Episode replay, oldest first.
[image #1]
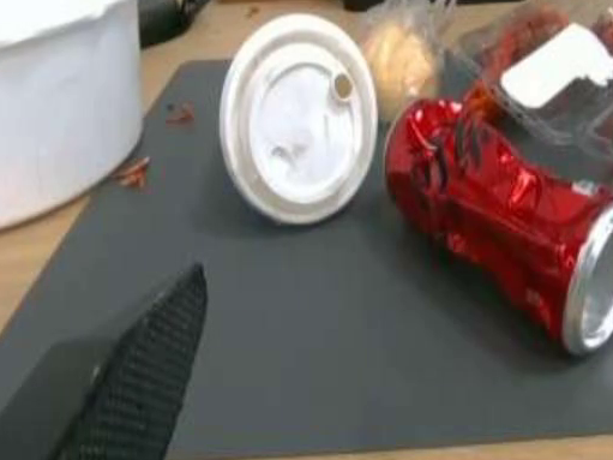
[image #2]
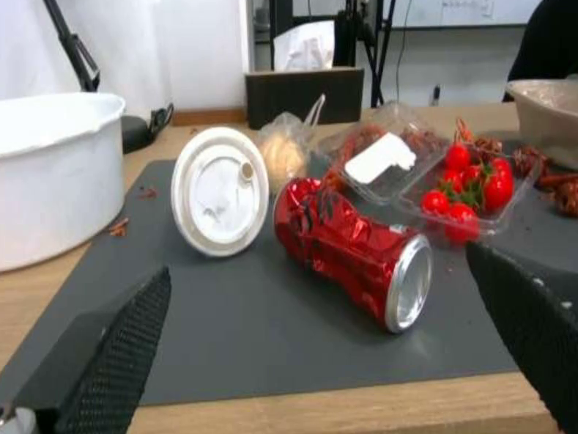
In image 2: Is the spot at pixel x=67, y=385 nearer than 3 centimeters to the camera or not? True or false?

false

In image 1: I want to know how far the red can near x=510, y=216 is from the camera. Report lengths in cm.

It's roughly 25.8 centimeters from the lens.

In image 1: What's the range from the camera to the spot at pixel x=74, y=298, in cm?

I'd estimate 32.7 centimeters.

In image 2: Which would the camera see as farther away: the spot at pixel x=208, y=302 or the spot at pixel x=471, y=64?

I think the spot at pixel x=471, y=64.

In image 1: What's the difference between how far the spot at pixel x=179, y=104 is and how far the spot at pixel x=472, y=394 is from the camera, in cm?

Looks like 27.2 centimeters.

